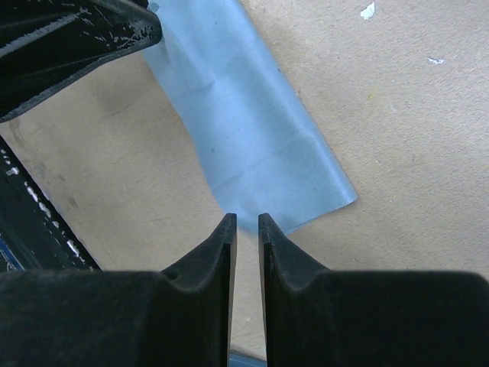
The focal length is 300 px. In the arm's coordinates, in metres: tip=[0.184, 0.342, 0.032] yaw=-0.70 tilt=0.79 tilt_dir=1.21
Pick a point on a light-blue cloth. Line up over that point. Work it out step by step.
Light-blue cloth: at (267, 160)
Where the gripper would land: (259, 210)
Gap right in the picture ≈ 0.005 m
Gap up in the picture ≈ 0.028 m
Picture right, in the arm's axes = (cos(yaw), sin(yaw)) = (cos(-0.70), sin(-0.70)) = (0.765, -0.644)
Picture up, in the arm's axes = (-sin(yaw), cos(yaw)) = (0.644, 0.765)
Move = gap right · picture right + gap up · picture up = 0.005 · (0.765, -0.644) + 0.028 · (0.644, 0.765) = (0.022, 0.018) m
Target = tip + move = (0.184, 0.342) + (0.022, 0.018) = (0.206, 0.360) m
Distance to move = √(0.022² + 0.018²) = 0.028 m
Already lined up (within 0.02 m)? 0.028 ≥ 0.02, so no
